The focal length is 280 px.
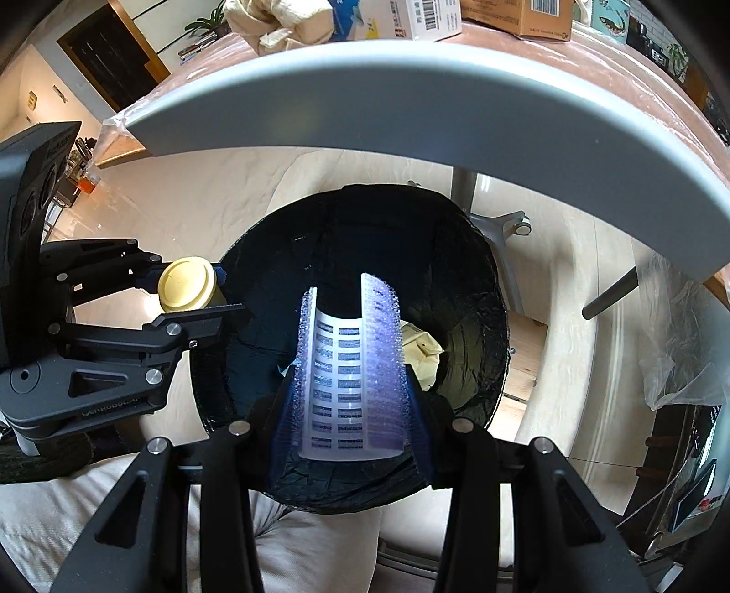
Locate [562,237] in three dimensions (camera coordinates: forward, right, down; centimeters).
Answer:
(82.5, 79.3, -27.0)

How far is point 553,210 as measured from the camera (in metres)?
0.87

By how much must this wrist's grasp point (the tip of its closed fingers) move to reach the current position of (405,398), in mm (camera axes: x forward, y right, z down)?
(-35, 17, -5)

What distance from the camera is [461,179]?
1.849 ft

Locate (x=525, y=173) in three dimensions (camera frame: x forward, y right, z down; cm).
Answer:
(6.3, 4.9, -3.9)

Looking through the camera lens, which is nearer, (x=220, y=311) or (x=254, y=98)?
(x=254, y=98)

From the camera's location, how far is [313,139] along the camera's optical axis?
88 mm

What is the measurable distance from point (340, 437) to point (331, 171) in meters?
1.24

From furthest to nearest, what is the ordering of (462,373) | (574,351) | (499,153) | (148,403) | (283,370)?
(574,351) > (283,370) > (462,373) > (148,403) > (499,153)

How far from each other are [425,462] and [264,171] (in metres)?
0.62

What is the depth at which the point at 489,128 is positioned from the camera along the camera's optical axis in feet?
0.18

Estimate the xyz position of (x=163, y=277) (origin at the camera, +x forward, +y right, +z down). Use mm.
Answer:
(127, -103, -17)

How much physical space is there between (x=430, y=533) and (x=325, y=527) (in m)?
0.63

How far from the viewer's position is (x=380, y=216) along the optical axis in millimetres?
225

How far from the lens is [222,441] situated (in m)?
0.07

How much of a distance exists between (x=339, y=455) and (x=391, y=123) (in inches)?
4.14

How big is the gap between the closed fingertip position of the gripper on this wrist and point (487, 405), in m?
0.08

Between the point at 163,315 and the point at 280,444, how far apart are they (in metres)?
0.08

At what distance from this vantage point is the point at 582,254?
0.79 meters

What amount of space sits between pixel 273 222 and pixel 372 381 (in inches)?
7.07

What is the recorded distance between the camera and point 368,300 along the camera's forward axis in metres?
0.11

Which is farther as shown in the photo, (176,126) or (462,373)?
(462,373)

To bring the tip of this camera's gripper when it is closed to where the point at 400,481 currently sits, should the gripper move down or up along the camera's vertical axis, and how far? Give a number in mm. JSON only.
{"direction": "down", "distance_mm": 72}

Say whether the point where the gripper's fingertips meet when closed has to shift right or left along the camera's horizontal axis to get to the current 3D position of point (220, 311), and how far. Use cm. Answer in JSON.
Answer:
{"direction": "left", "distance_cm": 6.6}

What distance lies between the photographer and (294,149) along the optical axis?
0.58 meters

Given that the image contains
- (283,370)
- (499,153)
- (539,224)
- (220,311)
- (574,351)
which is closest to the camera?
(499,153)

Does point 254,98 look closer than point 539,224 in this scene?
Yes
